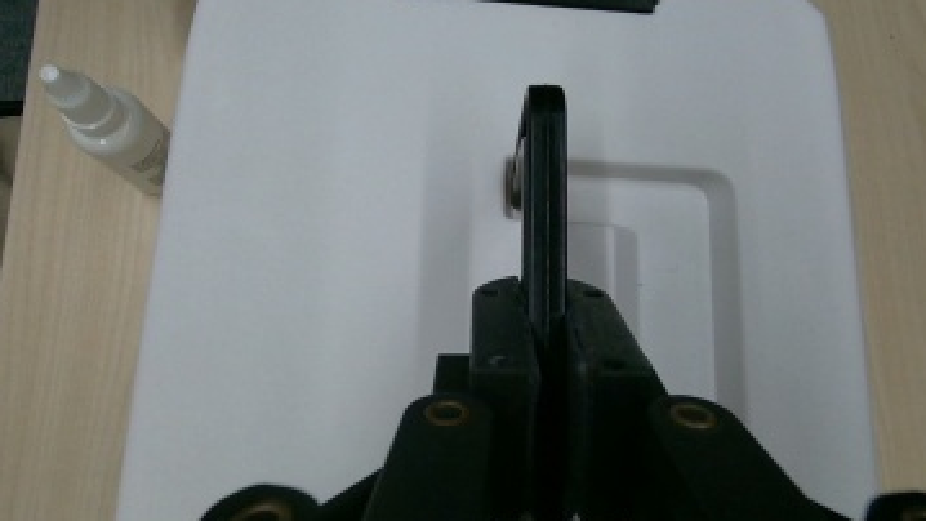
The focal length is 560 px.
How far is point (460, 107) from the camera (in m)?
0.14
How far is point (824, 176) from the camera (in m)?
0.15
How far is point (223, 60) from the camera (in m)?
0.15
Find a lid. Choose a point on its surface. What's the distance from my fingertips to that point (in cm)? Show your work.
Where the fingertips would meet: pixel (523, 324), depth ≈ 11.2 cm
Lid: pixel (76, 96), depth ≈ 20.7 cm
Forward = object depth - fingertip depth = 20.7 - 11.2 = 9.5 cm
Right of the fingertips ≈ -15.9 cm
Down from the fingertips ≈ -7.8 cm
Straight-line distance = sqrt(forward^2 + right^2 + down^2) = sqrt(9.5^2 + (-15.9)^2 + (-7.8)^2) = 20.1 cm
